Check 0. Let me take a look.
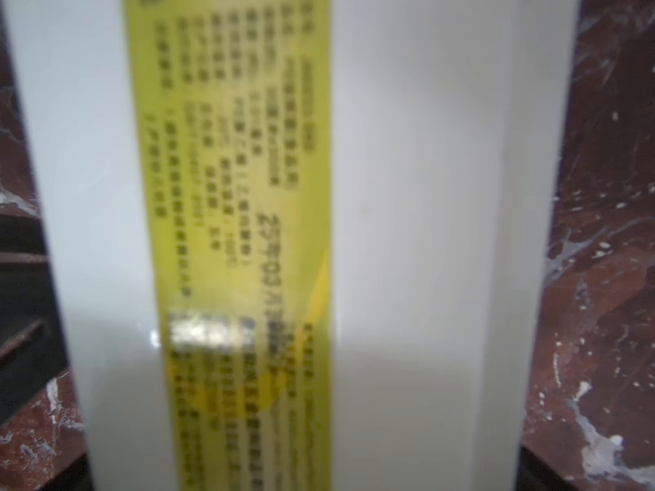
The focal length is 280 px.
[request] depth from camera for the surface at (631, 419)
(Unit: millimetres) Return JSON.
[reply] {"answer_mm": 143}
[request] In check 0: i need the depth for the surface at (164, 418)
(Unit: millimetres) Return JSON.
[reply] {"answer_mm": 54}
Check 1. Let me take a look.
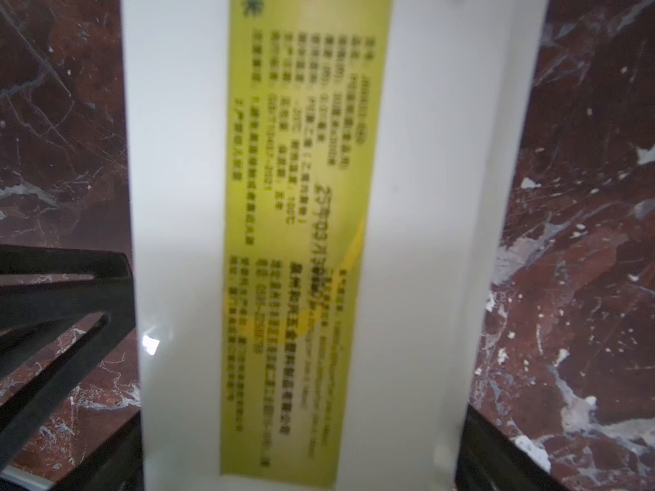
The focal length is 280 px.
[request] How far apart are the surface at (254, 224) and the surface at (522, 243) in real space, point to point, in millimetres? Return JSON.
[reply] {"answer_mm": 148}
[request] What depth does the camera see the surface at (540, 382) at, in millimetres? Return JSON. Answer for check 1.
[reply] {"answer_mm": 163}
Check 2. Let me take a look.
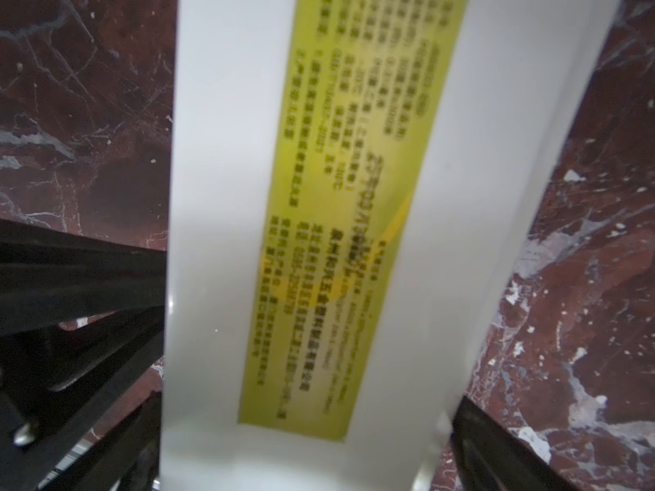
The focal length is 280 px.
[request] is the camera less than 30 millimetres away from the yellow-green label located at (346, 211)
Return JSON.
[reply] {"answer": false}
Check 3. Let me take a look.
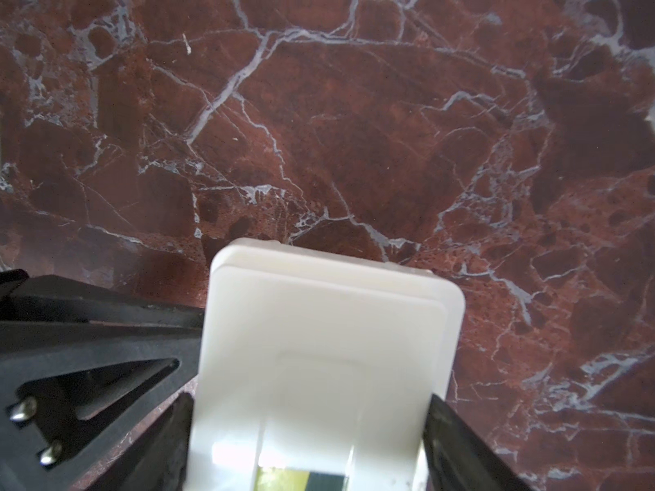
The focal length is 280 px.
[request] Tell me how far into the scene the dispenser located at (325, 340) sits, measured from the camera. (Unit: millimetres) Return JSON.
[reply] {"answer_mm": 86}
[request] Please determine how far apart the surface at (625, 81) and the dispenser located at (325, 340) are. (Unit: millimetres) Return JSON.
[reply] {"answer_mm": 214}
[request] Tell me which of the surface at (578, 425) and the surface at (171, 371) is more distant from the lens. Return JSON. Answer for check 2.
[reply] {"answer": "surface at (578, 425)"}
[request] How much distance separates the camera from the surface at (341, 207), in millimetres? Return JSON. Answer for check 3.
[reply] {"answer_mm": 177}
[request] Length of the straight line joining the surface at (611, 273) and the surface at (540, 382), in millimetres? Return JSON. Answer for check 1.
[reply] {"answer_mm": 64}
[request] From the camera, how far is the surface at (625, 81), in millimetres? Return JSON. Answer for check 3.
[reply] {"answer_mm": 166}
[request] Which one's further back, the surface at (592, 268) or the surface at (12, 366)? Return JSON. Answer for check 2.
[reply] {"answer": "surface at (592, 268)"}
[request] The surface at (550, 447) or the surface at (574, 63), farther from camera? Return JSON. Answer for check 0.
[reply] {"answer": "surface at (550, 447)"}
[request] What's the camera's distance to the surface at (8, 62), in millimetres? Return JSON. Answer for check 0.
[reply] {"answer_mm": 145}
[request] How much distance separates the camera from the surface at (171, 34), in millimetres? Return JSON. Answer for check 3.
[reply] {"answer_mm": 173}
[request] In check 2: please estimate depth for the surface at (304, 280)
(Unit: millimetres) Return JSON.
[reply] {"answer_mm": 68}
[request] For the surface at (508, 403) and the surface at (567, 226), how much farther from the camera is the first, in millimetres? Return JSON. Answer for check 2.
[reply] {"answer_mm": 27}
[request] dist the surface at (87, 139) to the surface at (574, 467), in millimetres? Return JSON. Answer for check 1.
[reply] {"answer_mm": 345}
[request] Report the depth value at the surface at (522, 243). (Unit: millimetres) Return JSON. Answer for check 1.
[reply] {"answer_mm": 150}
